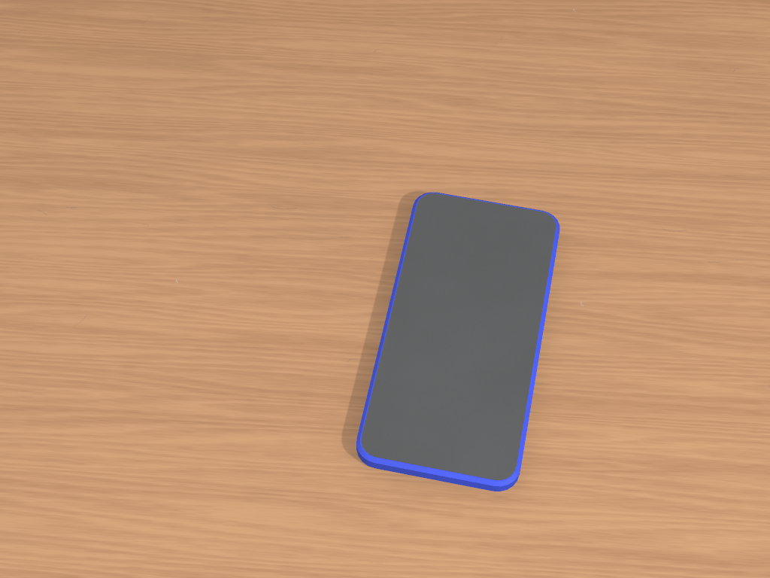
Find the distance between the spot at pixel (x=655, y=88) and the camera.
(A) 119.3 centimeters
(B) 67.3 centimeters
(B) 67.3 centimeters
Distance between the spot at pixel (x=99, y=44) and the phone at pixel (x=461, y=343) please
(A) 25.5 centimeters
(B) 59.5 centimeters
(C) 39.0 centimeters
(D) 90.8 centimeters
(A) 25.5 centimeters
Is the phone at pixel (x=461, y=343) less than 90 centimeters away from where the picture was taken?
(A) No
(B) Yes
(B) Yes
Checking: how far is the spot at pixel (x=467, y=361) from my camera right now?
(A) 108.1 centimeters
(B) 57.5 centimeters
(B) 57.5 centimeters
Could you estimate how far the spot at pixel (x=99, y=44) is from the camera?
(A) 34.3 centimeters
(B) 68.4 centimeters
(B) 68.4 centimeters
Using depth, how far is the spot at pixel (x=655, y=88) from the spot at pixel (x=518, y=448)?
(A) 31.4 centimeters
(B) 22.1 centimeters
(B) 22.1 centimeters
